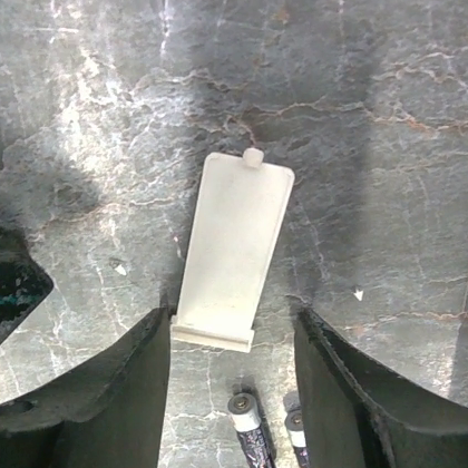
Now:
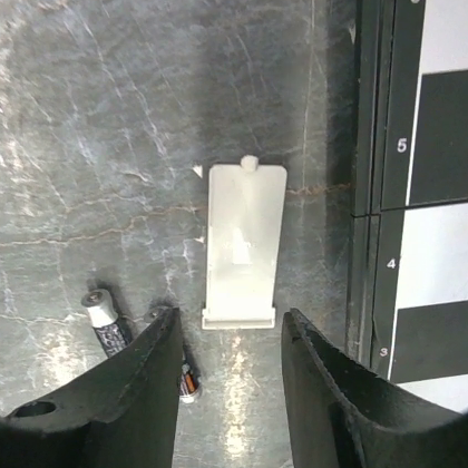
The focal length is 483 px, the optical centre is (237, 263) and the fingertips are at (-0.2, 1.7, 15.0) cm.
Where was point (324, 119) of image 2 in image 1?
out of view
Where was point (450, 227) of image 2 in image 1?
out of view
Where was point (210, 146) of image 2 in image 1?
[373, 274]
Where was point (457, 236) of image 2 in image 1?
out of view
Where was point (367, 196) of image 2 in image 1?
out of view
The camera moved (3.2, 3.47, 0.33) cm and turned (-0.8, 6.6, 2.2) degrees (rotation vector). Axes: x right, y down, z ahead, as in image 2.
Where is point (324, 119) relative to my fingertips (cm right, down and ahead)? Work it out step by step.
Same point in image 1: out of view, so can't triangulate
Depth by eye ≈ 14.2 cm
Right of the camera = (x - centre x) × depth / focal length = (324 - 237) × 14.2 / 483 = 2.6 cm
Down from the camera = (y - centre y) × depth / focal length = (119 - 263) × 14.2 / 483 = -4.2 cm
Offset = (right, down, depth) - fingertips = (2.6, -4.2, 14.2) - (-0.2, 1.7, 15.0) = (2.8, -5.9, -0.8) cm
Between the fingers? no
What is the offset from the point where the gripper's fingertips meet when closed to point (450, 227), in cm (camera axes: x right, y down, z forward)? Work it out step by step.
Same point in image 1: out of view, so can't triangulate
Depth by eye ≈ 14.1 cm
Right of the camera = (x - centre x) × depth / focal length = (450 - 237) × 14.1 / 483 = 6.2 cm
Down from the camera = (y - centre y) × depth / focal length = (227 - 263) × 14.1 / 483 = -1.1 cm
Offset = (right, down, depth) - fingertips = (6.2, -1.1, 14.1) - (-0.2, 1.7, 15.0) = (6.4, -2.8, -0.9) cm
Between the fingers? no
